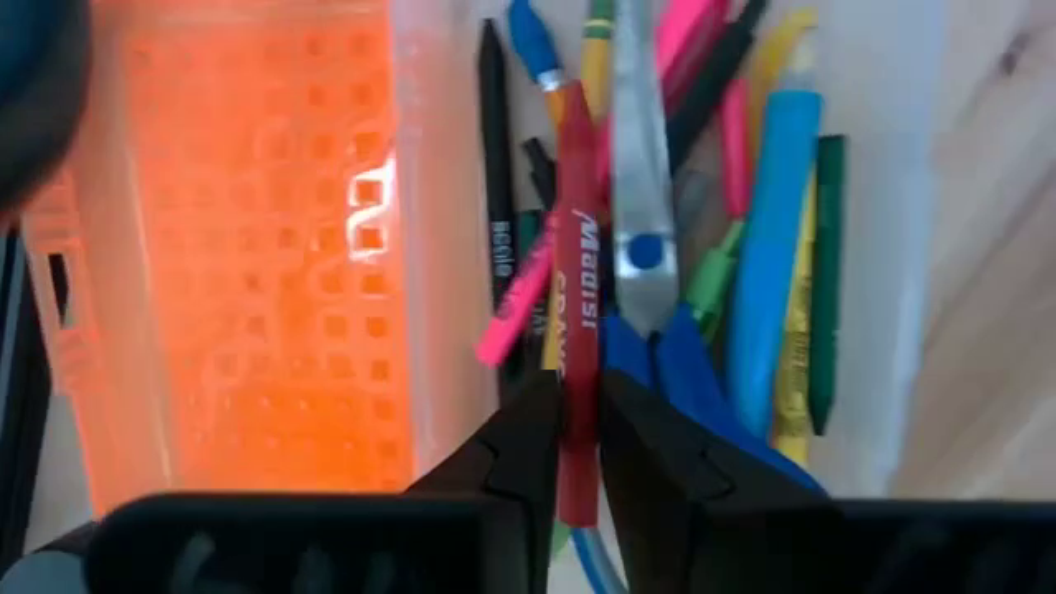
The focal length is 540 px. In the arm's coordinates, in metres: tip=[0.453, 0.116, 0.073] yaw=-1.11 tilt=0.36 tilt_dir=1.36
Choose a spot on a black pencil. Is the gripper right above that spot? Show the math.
Black pencil: pixel (495, 165)
Going straight down, the gripper lands at: (607, 358)
Gap right in the image ≈ -0.037 m
Gap up in the image ≈ 0.053 m
Image right, in the arm's axes = (cos(yaw), sin(yaw)) = (cos(-1.11), sin(-1.11)) = (0.445, -0.896)
Image up, in the arm's axes = (-sin(yaw), cos(yaw)) = (0.896, 0.445)
Move = gap right × image right + gap up × image up = -0.037 × (0.445, -0.896) + 0.053 × (0.896, 0.445) = (0.031, 0.057) m
Target = tip + move = (0.453, 0.116) + (0.031, 0.057) = (0.484, 0.173) m
Length of the move = √(0.031² + 0.057²) = 0.065 m
Lined up (within 0.02 m)? 0.065 ≥ 0.02, so no
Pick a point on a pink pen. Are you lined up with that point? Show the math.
Pink pen: pixel (527, 297)
Going straight down, the gripper lands at: (607, 358)
Gap right in the image ≈ -0.024 m
Gap up in the image ≈ 0.014 m
Image right, in the arm's axes = (cos(yaw), sin(yaw)) = (cos(-1.11), sin(-1.11)) = (0.445, -0.896)
Image up, in the arm's axes = (-sin(yaw), cos(yaw)) = (0.896, 0.445)
Move = gap right × image right + gap up × image up = -0.024 × (0.445, -0.896) + 0.014 × (0.896, 0.445) = (0.002, 0.028) m
Target = tip + move = (0.453, 0.116) + (0.002, 0.028) = (0.455, 0.144) m
Length of the move = √(0.002² + 0.028²) = 0.028 m
Lined up (within 0.02 m)? 0.028 ≥ 0.02, so no
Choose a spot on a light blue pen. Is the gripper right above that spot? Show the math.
Light blue pen: pixel (766, 246)
Going straight down, the gripper lands at: (607, 358)
Gap right in the image ≈ 0.039 m
Gap up in the image ≈ 0.030 m
Image right, in the arm's axes = (cos(yaw), sin(yaw)) = (cos(-1.11), sin(-1.11)) = (0.445, -0.896)
Image up, in the arm's axes = (-sin(yaw), cos(yaw)) = (0.896, 0.445)
Move = gap right × image right + gap up × image up = 0.039 × (0.445, -0.896) + 0.030 × (0.896, 0.445) = (0.044, -0.022) m
Target = tip + move = (0.453, 0.116) + (0.044, -0.022) = (0.497, 0.094) m
Length of the move = √(0.044² + (-0.022)²) = 0.049 m
Lined up (within 0.02 m)? 0.049 ≥ 0.02, so no
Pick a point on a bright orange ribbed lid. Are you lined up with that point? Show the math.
Bright orange ribbed lid: pixel (264, 246)
Going straight down, the gripper lands at: (607, 358)
Gap right in the image ≈ -0.140 m
Gap up in the image ≈ 0.028 m
Image right, in the arm's axes = (cos(yaw), sin(yaw)) = (cos(-1.11), sin(-1.11)) = (0.445, -0.896)
Image up, in the arm's axes = (-sin(yaw), cos(yaw)) = (0.896, 0.445)
Move = gap right × image right + gap up × image up = -0.140 × (0.445, -0.896) + 0.028 × (0.896, 0.445) = (-0.037, 0.138) m
Target = tip + move = (0.453, 0.116) + (-0.037, 0.138) = (0.416, 0.254) m
Length of the move = √((-0.037)² + 0.138²) = 0.143 m
Lined up (within 0.02 m)? 0.143 ≥ 0.02, so no
